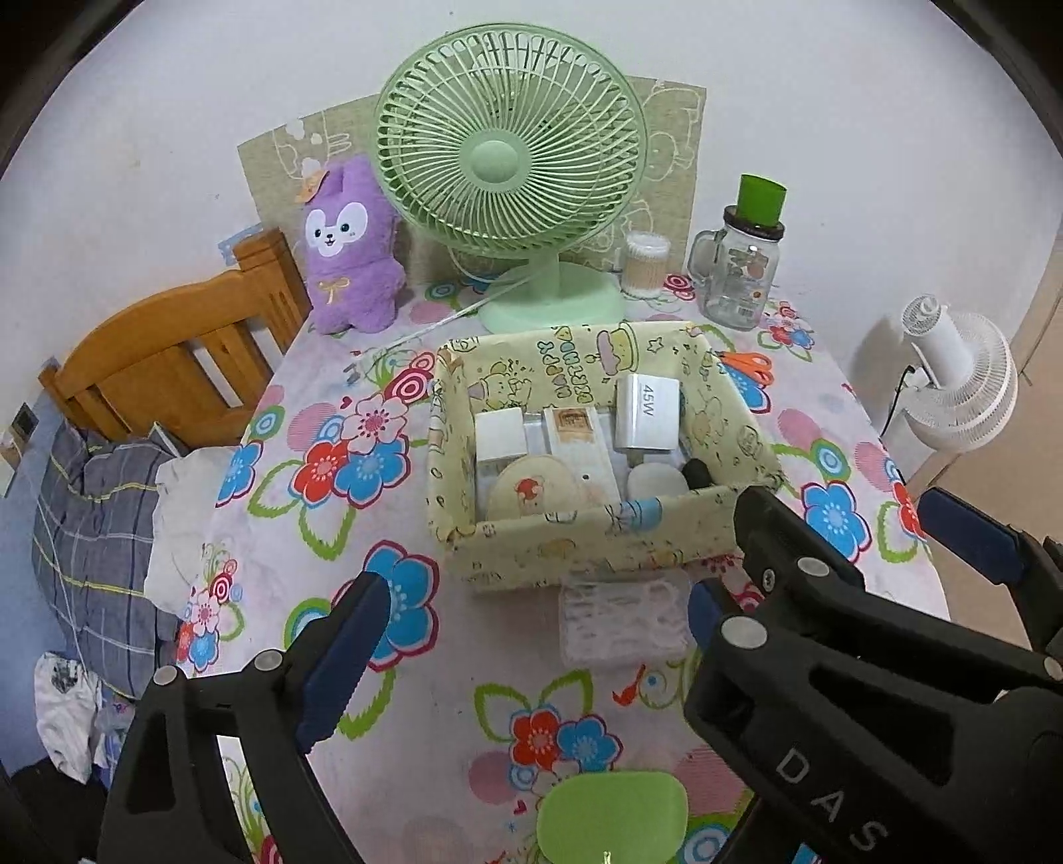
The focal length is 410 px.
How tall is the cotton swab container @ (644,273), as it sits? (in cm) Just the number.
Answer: 7.4
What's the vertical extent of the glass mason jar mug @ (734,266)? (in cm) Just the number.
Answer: 13.1
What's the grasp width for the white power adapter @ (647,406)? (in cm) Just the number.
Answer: 4.9
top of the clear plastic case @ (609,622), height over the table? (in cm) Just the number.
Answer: 1.9
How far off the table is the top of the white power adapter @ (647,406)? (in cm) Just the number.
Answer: 6.5
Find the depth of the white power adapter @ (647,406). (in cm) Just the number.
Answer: 29.5
